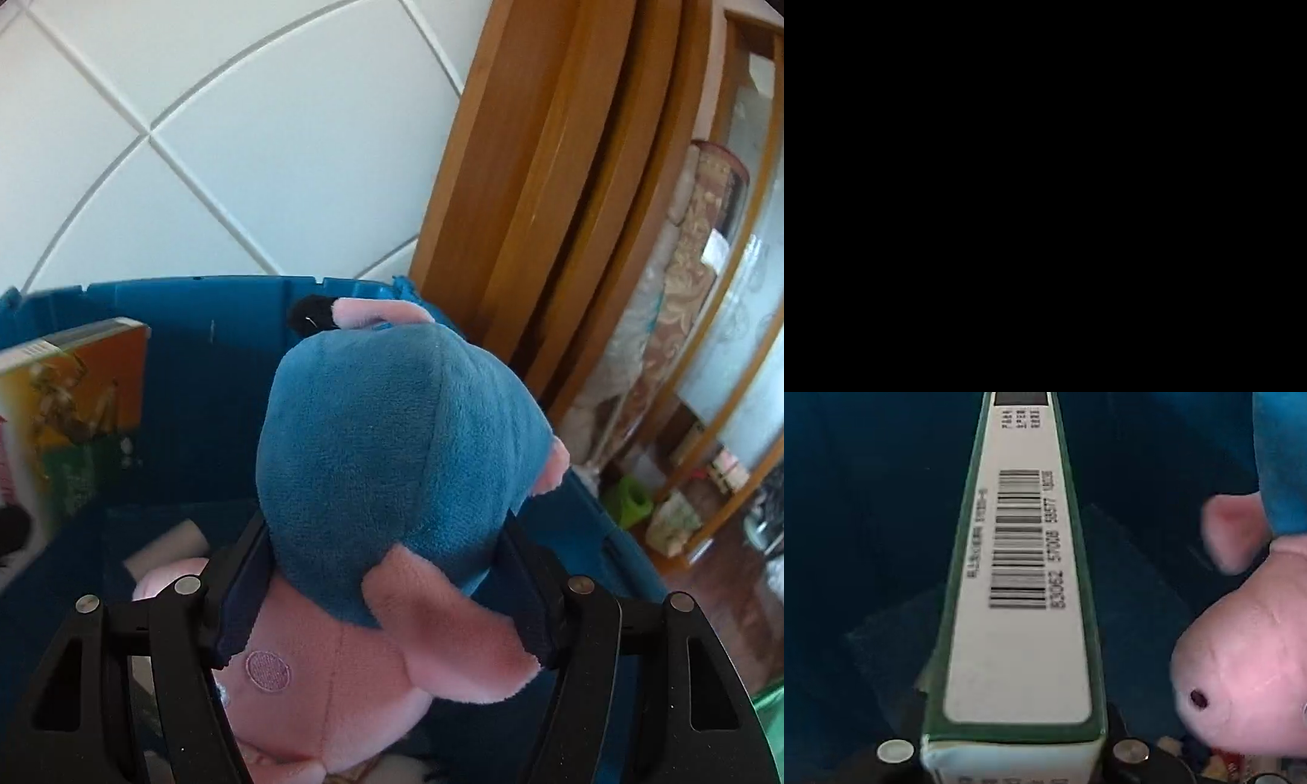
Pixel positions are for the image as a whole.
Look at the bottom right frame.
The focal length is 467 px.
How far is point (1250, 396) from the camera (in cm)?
29.0
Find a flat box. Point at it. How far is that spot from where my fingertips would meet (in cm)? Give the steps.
Where the fingertips would meet: at (1007, 665), depth ≈ 13.1 cm
Flat box: at (1022, 562), depth ≈ 8.1 cm
Ahead = object depth - fingertip depth = 8.1 - 13.1 = -5.0 cm
Right of the fingertips ≈ 0.3 cm
Down from the fingertips ≈ -3.1 cm
Straight-line distance = √(ahead² + right² + down²) = √((-5.0)² + 0.3² + (-3.1)²) = 5.9 cm
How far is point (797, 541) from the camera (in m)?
0.338
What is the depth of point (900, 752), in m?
0.081
